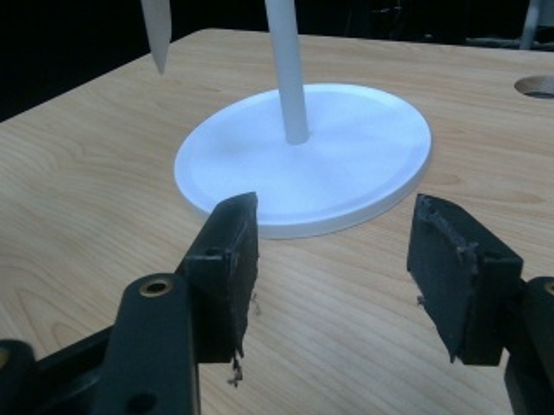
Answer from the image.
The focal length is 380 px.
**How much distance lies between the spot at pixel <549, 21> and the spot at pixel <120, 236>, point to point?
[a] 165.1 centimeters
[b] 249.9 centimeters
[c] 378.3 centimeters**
a

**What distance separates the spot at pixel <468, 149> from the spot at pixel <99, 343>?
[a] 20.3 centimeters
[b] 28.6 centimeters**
b

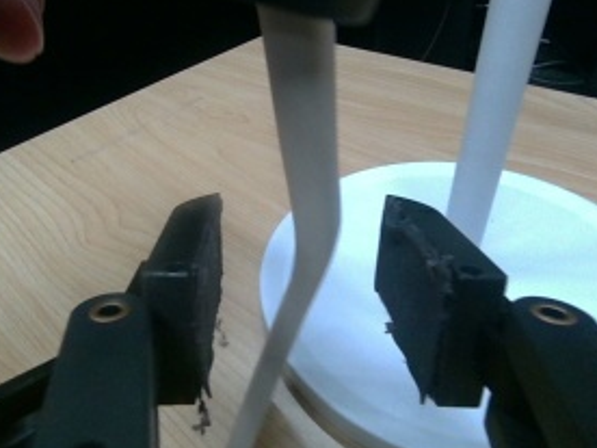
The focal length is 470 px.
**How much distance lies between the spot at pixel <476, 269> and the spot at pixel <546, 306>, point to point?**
1.1 centimeters

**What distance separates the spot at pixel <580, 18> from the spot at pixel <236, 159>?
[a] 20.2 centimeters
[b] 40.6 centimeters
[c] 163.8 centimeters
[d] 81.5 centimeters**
c

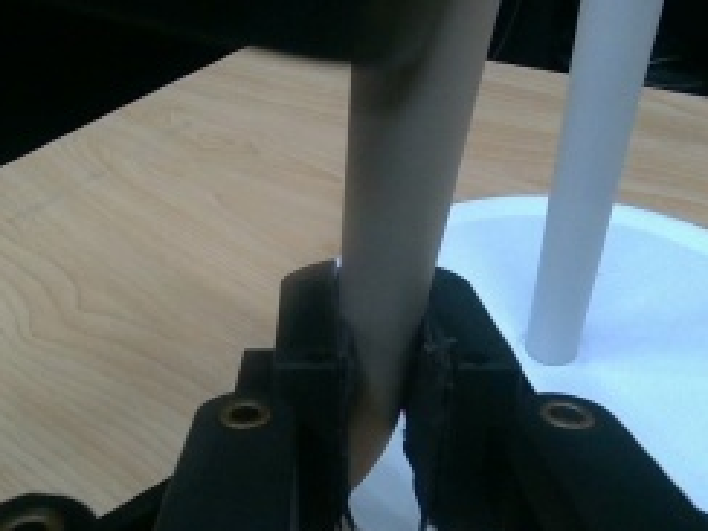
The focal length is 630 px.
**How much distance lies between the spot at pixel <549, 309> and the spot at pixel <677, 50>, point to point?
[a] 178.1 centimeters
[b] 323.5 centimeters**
a

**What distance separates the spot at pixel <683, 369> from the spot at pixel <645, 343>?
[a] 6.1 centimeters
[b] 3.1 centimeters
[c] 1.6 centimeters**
c

